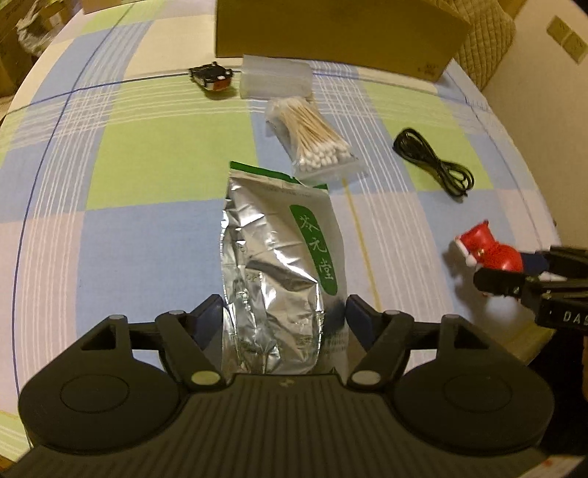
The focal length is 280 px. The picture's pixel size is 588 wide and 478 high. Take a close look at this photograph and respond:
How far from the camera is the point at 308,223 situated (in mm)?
154

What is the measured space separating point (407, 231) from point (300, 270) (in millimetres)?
133

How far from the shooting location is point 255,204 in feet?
0.49

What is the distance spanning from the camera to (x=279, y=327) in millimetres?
124

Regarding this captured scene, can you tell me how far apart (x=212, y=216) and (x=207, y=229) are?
11 mm

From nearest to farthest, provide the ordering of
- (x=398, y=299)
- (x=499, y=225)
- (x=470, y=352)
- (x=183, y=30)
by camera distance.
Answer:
(x=470, y=352) → (x=398, y=299) → (x=499, y=225) → (x=183, y=30)

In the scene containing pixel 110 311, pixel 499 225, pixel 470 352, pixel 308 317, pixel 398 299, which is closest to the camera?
pixel 470 352

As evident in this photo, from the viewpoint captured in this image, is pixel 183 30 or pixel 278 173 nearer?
pixel 278 173

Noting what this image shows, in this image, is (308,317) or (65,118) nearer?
(308,317)

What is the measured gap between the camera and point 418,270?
8.15 inches

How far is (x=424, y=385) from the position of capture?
5.2 cm

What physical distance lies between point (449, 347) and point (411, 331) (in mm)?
18

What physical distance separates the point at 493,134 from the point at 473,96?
0.10 metres

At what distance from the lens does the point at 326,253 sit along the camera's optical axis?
14.8cm

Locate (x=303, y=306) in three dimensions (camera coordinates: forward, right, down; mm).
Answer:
(127, 8, 35)

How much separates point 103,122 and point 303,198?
0.710 ft

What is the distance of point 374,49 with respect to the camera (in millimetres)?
284

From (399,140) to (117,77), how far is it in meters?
0.33

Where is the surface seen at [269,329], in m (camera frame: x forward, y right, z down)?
(0.125, -0.008, 0.046)

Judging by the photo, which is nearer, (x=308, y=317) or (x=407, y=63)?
(x=308, y=317)

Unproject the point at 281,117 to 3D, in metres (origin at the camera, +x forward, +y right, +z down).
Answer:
(0.224, -0.004, -0.100)

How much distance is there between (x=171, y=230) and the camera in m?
0.18

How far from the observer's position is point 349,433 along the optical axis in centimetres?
4.2
